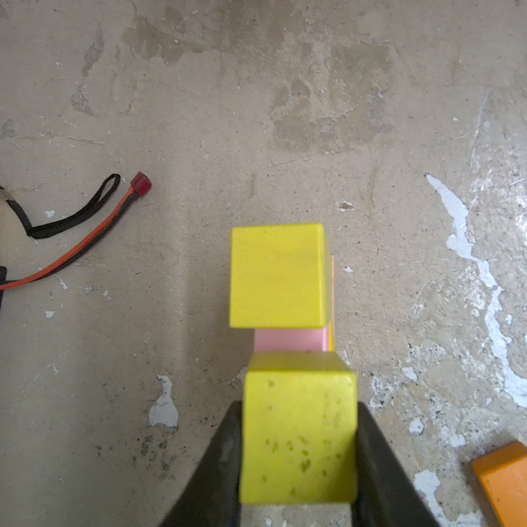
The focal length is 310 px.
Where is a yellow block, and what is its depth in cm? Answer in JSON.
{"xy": [300, 392], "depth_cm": 8.0}
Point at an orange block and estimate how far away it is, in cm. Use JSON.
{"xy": [523, 500], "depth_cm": 15.2}
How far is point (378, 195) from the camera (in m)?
0.20
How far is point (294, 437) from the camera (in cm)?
7.8
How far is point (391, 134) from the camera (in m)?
0.20
